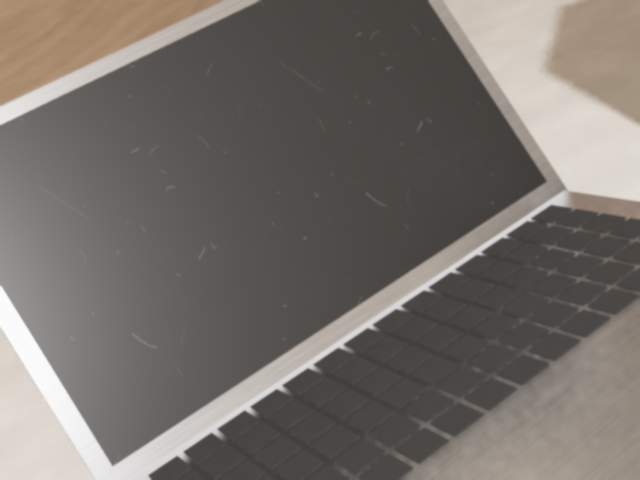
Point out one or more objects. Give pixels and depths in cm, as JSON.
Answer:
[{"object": "laptop", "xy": [314, 259], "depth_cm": 51.0}]

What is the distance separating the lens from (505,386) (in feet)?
1.355

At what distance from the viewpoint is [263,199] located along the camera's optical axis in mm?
510

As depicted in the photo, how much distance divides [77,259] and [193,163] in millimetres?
76

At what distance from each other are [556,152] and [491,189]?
0.122m

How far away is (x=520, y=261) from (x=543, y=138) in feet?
0.663

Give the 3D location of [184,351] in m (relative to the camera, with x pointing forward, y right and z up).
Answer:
(0.478, -0.065, -0.053)

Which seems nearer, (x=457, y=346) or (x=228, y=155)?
(x=457, y=346)

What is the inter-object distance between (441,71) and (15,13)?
0.472m

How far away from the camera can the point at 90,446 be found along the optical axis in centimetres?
45.4

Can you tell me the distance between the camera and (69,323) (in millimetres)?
465

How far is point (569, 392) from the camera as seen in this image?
1.296 feet

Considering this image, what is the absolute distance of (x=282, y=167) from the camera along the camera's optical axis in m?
0.517

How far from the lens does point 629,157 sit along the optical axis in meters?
0.606

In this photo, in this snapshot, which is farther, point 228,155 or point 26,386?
point 26,386

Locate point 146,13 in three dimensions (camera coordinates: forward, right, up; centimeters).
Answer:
(106.7, -18.6, 24.2)

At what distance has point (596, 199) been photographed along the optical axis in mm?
542

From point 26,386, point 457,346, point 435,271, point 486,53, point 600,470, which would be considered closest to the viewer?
point 600,470
